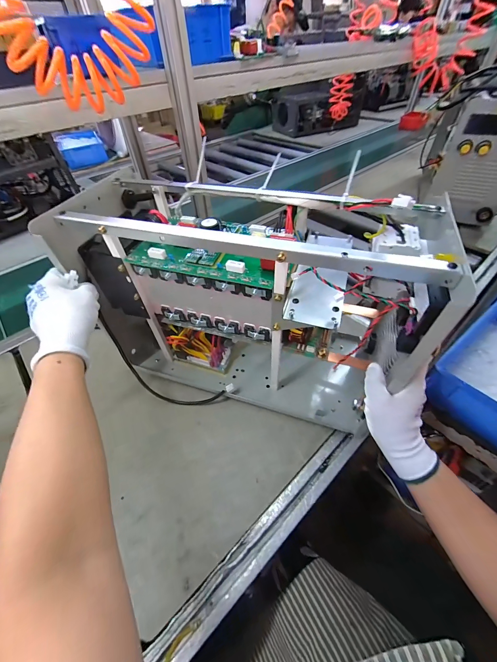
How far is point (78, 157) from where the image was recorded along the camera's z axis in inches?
53.75

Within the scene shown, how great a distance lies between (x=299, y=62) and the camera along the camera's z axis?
0.740m

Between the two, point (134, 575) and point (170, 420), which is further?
point (170, 420)

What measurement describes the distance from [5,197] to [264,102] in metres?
1.700

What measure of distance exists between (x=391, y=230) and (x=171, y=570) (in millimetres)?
513

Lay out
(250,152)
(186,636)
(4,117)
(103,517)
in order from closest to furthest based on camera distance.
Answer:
(103,517), (186,636), (4,117), (250,152)

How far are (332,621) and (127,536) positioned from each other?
34.5 centimetres

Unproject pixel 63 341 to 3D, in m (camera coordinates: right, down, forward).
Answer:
(-0.198, 0.011, 0.279)

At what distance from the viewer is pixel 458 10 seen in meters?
1.569

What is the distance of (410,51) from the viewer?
1.011 meters

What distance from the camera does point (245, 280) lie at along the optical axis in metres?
0.304

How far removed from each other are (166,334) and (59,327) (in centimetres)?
18.8

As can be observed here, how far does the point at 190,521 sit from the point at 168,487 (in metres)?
0.060

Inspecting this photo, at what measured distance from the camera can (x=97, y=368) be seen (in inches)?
19.81

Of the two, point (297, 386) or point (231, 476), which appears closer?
point (231, 476)

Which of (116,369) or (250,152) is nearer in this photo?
(116,369)

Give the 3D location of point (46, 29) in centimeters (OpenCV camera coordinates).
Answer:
(-32.3, -48.3, 41.7)

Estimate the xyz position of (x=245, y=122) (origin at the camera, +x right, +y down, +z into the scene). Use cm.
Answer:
(-1.9, -151.1, 189.2)

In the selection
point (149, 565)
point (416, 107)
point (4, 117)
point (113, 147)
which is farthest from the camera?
point (416, 107)

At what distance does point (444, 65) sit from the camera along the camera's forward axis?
46.68 inches

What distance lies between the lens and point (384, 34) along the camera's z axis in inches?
41.32

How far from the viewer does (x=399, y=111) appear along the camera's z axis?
1934 millimetres

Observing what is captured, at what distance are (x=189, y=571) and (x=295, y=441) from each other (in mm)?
220
